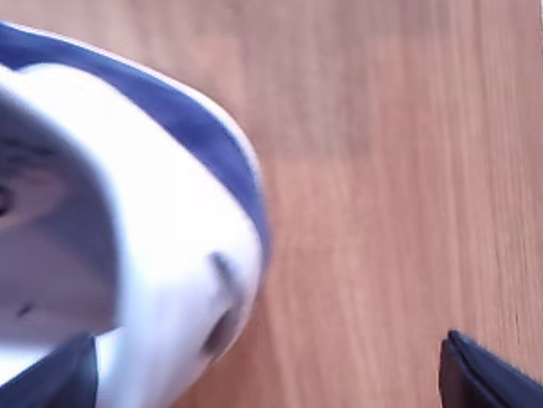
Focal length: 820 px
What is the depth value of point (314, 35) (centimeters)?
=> 23.0cm.
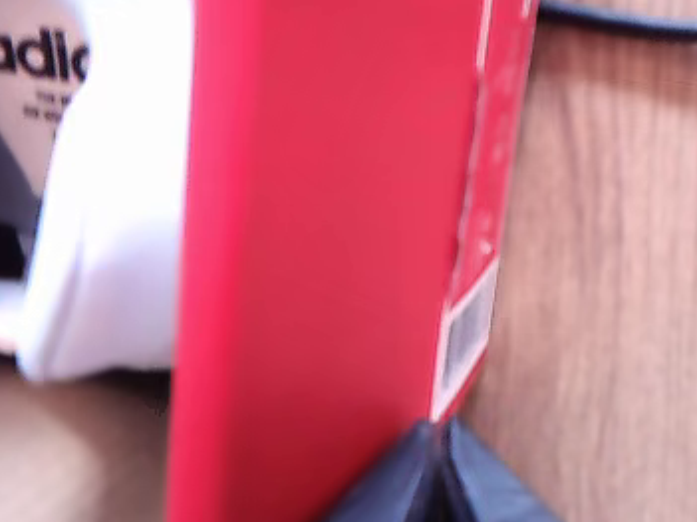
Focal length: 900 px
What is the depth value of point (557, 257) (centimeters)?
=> 18.4cm.
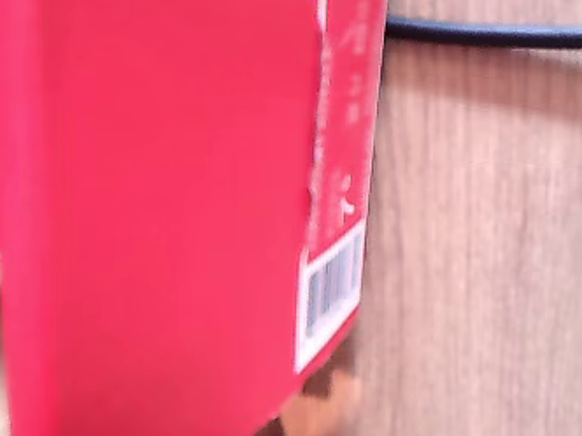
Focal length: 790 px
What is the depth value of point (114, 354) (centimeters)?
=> 8.3cm.
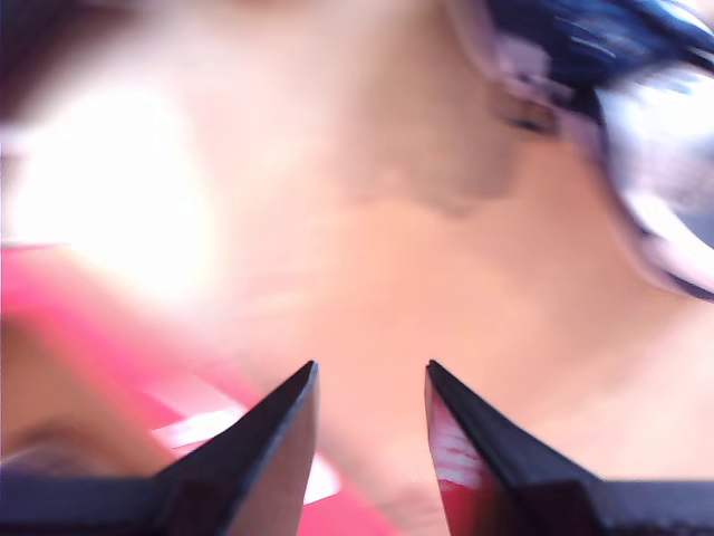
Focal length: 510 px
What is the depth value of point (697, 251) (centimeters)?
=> 23.3cm.
